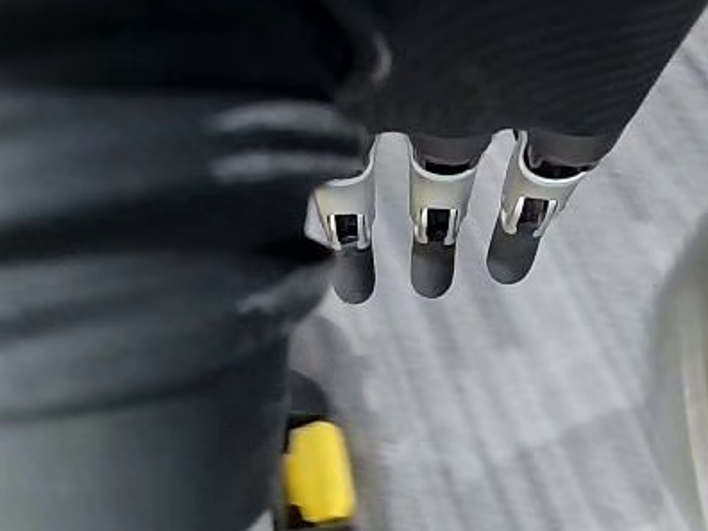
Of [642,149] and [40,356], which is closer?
[40,356]

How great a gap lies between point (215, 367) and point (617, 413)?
553mm

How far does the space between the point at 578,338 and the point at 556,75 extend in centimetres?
53.3

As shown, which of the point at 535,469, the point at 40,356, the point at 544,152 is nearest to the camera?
the point at 40,356

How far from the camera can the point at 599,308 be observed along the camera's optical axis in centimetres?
54.9

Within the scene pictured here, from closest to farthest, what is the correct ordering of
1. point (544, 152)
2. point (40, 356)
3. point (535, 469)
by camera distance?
point (40, 356)
point (544, 152)
point (535, 469)

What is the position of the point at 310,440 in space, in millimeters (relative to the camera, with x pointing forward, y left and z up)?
(645, 53, -215)

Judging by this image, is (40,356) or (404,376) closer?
(40,356)

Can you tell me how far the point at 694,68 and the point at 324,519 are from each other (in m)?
0.65

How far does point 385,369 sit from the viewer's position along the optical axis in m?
0.68

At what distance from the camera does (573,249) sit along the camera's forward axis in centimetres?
58.4

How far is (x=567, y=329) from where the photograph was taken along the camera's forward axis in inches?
22.12

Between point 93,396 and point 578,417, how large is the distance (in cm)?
56.6

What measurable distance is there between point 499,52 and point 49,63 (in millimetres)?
49

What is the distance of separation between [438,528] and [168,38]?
0.63 meters

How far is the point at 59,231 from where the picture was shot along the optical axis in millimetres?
43

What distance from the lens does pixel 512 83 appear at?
0.08m

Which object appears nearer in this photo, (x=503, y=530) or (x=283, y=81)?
(x=283, y=81)

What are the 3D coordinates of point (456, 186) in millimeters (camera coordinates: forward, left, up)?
(143, -27, 20)

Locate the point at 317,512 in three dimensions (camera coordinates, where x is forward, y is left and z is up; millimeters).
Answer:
(610, 43, -290)

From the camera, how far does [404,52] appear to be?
65 millimetres

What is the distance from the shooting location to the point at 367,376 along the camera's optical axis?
0.69 m

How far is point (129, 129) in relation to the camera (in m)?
0.04
